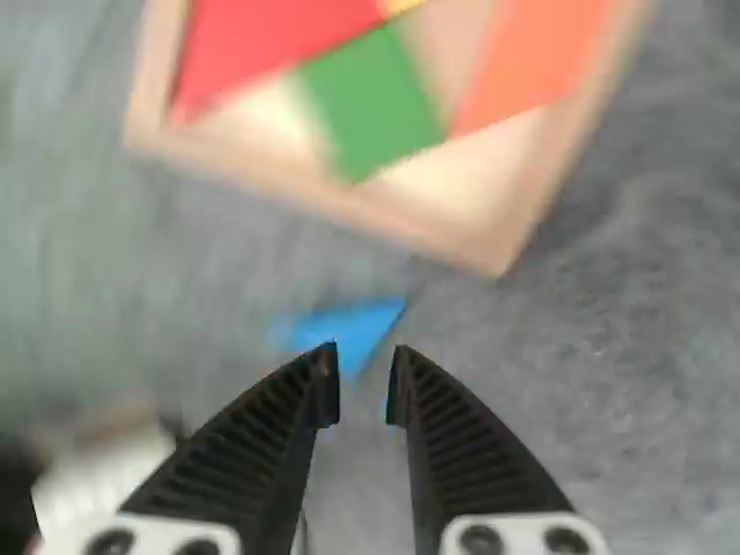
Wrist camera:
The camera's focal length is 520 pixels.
- the tray seen at (464, 202) depth: 160 millimeters
- distance camera to the light blue triangle seen at (347, 327): 176 millimeters
- the spot at pixel (32, 327) compared to the spot at pixel (567, 97), nearer: the spot at pixel (567, 97)
- the spot at pixel (84, 21) distance to camera: 144 millimeters
- depth reading for the spot at pixel (605, 369): 191 millimeters
- sensor-to-spot at pixel (26, 338) distance: 185 millimeters
- viewer distance to the spot at pixel (385, 243): 171 millimeters
